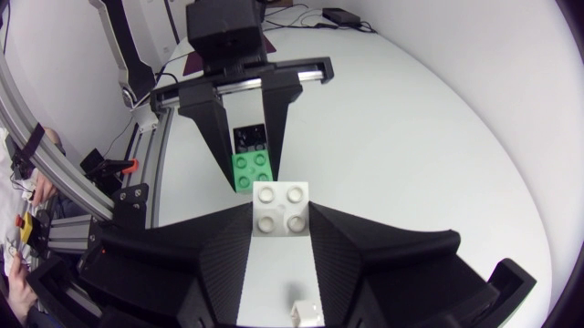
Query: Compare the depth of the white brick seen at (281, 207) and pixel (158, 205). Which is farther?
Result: pixel (158, 205)
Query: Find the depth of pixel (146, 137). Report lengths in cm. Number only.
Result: 39.4
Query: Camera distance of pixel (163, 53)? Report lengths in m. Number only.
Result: 2.400
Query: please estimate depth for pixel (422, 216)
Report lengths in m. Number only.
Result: 0.279
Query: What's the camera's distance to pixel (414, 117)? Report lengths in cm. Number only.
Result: 42.9
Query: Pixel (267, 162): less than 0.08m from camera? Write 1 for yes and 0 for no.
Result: 0
